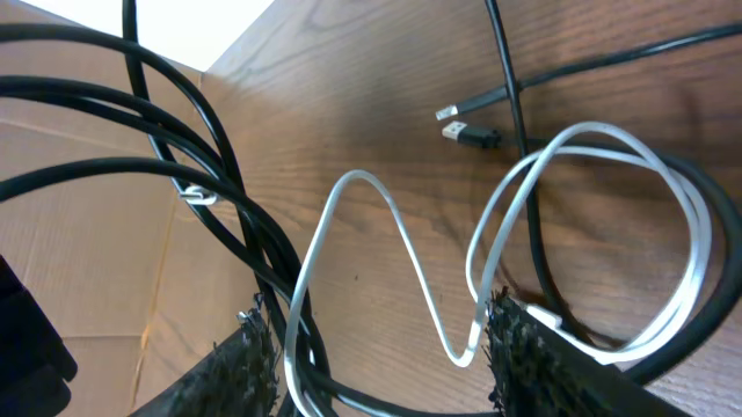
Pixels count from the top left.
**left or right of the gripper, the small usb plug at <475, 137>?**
right

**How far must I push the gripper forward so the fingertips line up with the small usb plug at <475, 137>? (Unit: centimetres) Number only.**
14.6

